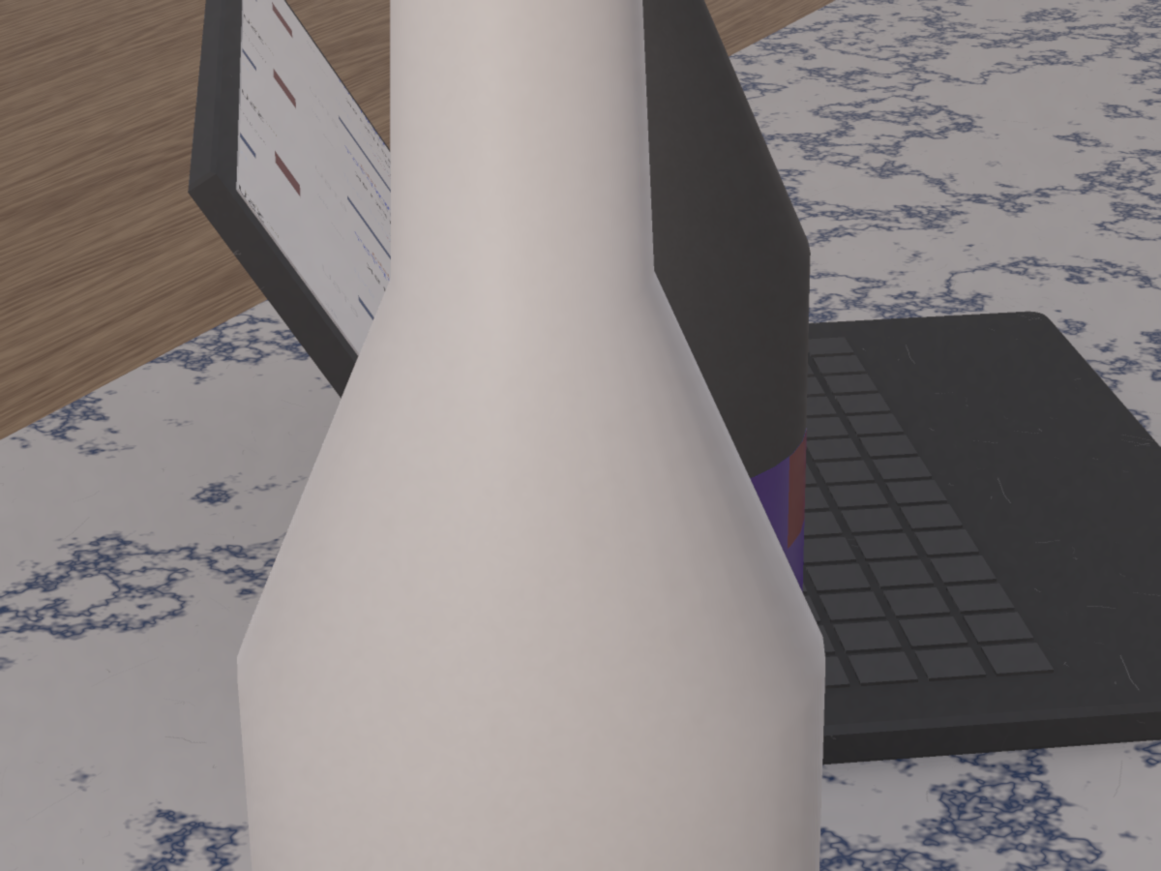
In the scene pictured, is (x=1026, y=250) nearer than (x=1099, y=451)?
No

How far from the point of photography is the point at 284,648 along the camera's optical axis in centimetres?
29.9

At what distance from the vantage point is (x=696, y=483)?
29.2 cm

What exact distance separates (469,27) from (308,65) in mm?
552

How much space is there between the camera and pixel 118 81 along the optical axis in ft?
12.720

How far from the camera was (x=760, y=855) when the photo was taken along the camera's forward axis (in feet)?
0.985

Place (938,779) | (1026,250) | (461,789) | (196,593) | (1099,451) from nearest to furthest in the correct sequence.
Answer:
(461,789) < (938,779) < (196,593) < (1099,451) < (1026,250)

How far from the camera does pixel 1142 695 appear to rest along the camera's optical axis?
660mm

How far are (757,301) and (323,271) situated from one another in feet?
0.663

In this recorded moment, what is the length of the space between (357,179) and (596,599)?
497 mm

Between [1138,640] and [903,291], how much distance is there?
330 millimetres

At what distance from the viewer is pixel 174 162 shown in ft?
11.346

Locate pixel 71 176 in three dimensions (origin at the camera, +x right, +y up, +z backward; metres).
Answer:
(-0.708, 0.360, -3.399)

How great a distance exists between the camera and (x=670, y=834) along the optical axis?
289 mm

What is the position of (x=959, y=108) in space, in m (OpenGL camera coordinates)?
(0.194, 0.167, -1.253)

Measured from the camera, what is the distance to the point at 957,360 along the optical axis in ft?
2.925

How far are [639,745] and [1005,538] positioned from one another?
1.585 feet

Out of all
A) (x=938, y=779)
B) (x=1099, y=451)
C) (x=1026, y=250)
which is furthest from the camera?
(x=1026, y=250)

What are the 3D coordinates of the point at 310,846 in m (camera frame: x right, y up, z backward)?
(-0.033, -0.050, -0.298)

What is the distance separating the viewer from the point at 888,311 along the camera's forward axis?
0.976 metres

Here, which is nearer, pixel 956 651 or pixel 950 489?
pixel 956 651

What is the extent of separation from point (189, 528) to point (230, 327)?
189 mm

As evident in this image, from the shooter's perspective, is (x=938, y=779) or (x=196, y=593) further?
(x=196, y=593)
